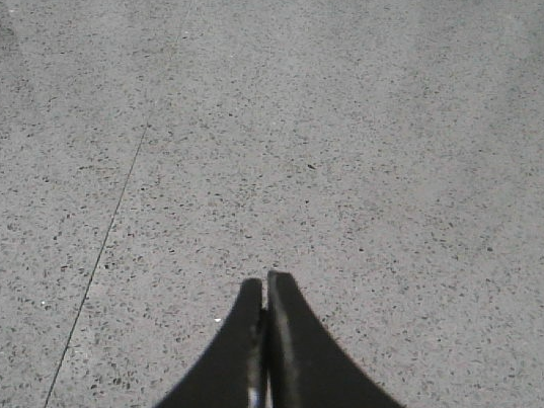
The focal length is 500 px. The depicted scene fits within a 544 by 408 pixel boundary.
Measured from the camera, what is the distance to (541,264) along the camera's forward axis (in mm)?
321

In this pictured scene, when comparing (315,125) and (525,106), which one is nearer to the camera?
(315,125)

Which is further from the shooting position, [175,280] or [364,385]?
[175,280]

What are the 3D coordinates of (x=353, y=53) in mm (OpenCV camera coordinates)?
(75, -140, 458)

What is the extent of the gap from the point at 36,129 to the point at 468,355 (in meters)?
0.312

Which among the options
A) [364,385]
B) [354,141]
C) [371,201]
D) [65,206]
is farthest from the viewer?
[354,141]

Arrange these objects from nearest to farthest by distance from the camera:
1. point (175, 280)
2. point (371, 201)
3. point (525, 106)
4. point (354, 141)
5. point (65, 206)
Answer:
1. point (175, 280)
2. point (65, 206)
3. point (371, 201)
4. point (354, 141)
5. point (525, 106)

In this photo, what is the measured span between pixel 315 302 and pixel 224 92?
19.6cm

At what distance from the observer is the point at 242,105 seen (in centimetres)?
39.2

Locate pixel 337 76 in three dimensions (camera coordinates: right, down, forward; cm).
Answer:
(5.7, -11.1, 43.2)

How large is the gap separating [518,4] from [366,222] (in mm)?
390

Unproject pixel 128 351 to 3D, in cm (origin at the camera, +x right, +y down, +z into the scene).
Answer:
(-7.3, 7.4, 25.6)

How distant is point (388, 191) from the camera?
34.7cm

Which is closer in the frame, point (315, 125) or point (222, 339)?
point (222, 339)

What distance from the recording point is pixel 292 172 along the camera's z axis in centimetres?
35.0

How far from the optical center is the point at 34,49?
41.1 cm

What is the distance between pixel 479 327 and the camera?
0.287m

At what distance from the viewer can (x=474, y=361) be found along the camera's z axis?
274mm

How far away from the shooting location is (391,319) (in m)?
0.284

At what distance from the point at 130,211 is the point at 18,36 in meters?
0.223

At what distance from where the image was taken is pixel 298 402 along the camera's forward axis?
68 mm

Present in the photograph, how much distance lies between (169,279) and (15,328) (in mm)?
80

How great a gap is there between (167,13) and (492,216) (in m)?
0.339
